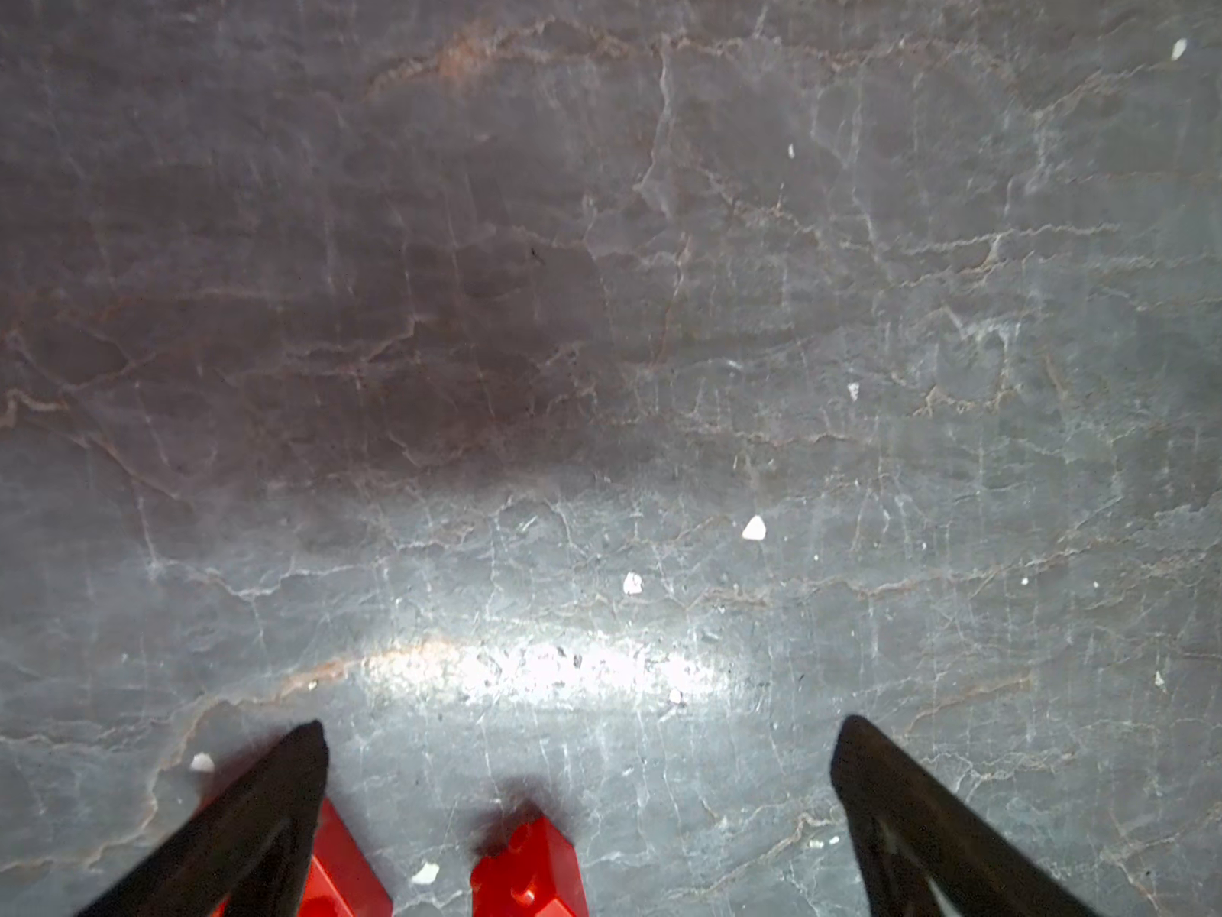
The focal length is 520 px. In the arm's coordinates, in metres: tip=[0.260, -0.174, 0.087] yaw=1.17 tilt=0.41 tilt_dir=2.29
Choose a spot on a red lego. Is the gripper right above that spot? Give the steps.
Red lego: pixel (527, 883)
Going straight down, the gripper lands at: (528, 594)
Offset right in the picture ≈ -0.004 m
Offset up in the picture ≈ -0.075 m
Picture right, in the arm's axes = (cos(yaw), sin(yaw)) = (cos(1.17), sin(1.17)) = (0.390, 0.921)
Picture up, in the arm's axes = (-sin(yaw), cos(yaw)) = (-0.921, 0.390)
Move = offset right × picture right + offset up × picture up = -0.004 × (0.390, 0.921) + (-0.075) × (-0.921, 0.390) = (0.068, -0.033) m
New position = tip + move = (0.260, -0.174) + (0.068, -0.033) = (0.328, -0.207) m
Length of the move = √(0.068² + (-0.033)²) = 0.076 m
Lined up (within 0.02 m)? 0.076 ≥ 0.02, so no
